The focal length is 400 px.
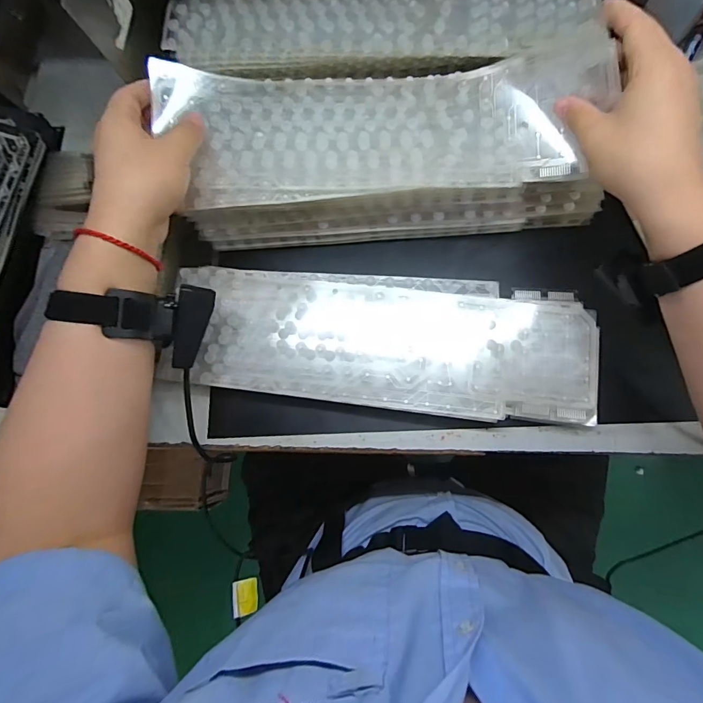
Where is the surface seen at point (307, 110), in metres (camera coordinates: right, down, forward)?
(-0.038, -0.226, 0.378)

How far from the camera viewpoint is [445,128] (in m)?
0.353

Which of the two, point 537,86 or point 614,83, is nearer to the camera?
point 614,83

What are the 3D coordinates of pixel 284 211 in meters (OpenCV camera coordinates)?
(-0.062, -0.138, 0.402)

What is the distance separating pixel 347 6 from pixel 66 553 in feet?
1.670

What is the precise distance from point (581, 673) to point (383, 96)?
45.2 cm

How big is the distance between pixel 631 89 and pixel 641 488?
4.100 ft

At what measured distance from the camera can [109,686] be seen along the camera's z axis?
217 mm

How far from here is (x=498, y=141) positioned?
0.339 metres

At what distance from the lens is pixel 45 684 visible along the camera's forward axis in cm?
21.7

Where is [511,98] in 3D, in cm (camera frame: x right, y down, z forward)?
(14.5, -22.7, 34.2)

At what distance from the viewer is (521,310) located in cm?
37.3

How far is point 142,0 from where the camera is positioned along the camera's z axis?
1.528 ft

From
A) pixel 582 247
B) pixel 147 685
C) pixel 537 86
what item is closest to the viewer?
pixel 147 685

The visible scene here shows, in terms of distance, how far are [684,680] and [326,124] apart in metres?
0.476

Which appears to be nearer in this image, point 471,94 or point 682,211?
point 682,211

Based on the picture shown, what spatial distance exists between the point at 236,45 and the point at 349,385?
1.139 feet

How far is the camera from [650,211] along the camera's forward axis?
255 mm

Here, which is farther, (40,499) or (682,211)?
(40,499)

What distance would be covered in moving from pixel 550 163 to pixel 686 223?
125mm

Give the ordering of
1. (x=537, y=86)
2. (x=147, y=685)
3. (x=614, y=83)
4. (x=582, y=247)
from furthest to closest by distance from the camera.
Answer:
(x=582, y=247), (x=537, y=86), (x=614, y=83), (x=147, y=685)

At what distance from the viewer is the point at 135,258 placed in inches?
13.01

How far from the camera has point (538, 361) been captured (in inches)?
14.26
